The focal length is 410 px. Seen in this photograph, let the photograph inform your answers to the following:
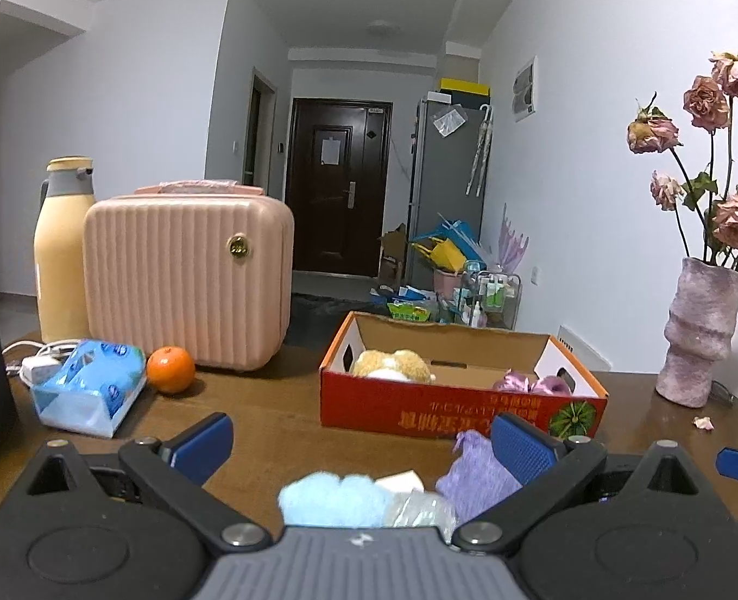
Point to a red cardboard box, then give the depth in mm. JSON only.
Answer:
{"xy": [420, 413], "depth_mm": 413}

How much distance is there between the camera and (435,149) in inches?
112.70

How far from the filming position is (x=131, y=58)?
224.0cm

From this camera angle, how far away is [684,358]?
51.2cm

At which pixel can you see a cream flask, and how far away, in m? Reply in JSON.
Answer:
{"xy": [62, 247], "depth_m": 0.489}

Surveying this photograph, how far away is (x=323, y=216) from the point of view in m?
4.73

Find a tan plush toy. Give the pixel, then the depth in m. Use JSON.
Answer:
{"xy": [393, 364], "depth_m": 0.485}

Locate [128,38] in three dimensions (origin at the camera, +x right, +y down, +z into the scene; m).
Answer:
(-1.792, -1.999, 2.195)

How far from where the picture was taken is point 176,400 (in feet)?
1.45

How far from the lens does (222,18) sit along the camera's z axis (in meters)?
2.20

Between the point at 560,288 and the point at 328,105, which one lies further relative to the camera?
the point at 328,105

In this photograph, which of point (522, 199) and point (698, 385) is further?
point (522, 199)

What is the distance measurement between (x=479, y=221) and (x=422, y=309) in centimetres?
84.1

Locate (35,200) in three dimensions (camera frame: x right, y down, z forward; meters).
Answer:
(-2.801, -0.874, 2.486)

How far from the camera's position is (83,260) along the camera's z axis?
1.564 feet

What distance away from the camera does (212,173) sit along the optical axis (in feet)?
8.59

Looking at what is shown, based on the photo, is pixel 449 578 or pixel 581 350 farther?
pixel 581 350

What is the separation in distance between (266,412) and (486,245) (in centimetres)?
256.6

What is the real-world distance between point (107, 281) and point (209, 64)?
2.51m

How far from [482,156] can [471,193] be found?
301 millimetres

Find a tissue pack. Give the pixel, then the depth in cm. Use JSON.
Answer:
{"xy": [89, 386], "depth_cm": 33.7}

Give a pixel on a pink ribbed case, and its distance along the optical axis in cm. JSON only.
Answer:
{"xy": [187, 274], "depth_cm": 48.4}
